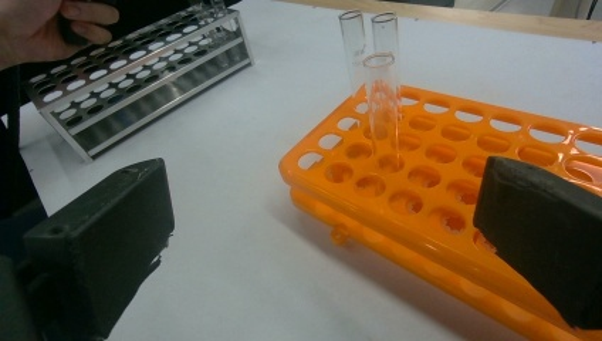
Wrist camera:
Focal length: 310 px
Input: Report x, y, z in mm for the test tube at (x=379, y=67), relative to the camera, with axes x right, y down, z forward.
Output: (38, -49, 145)
